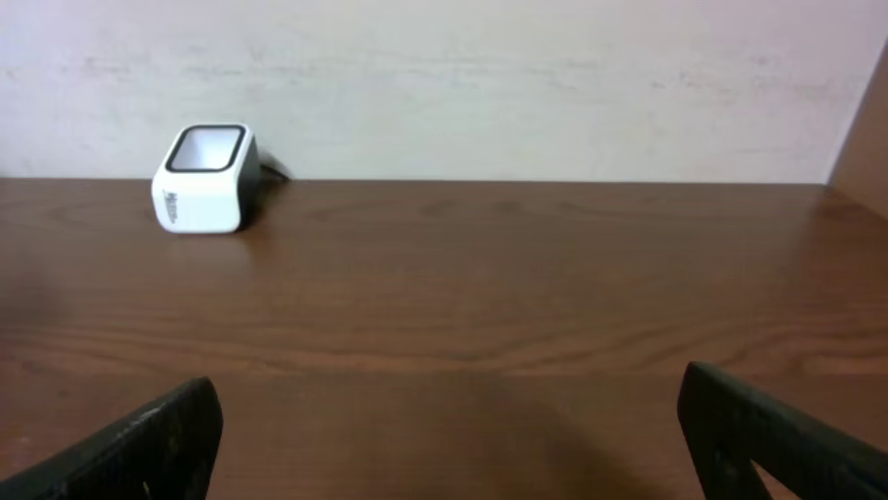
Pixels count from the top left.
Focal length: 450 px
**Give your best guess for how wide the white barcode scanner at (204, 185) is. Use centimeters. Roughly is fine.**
11 cm

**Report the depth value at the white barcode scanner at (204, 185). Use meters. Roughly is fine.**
0.45 m

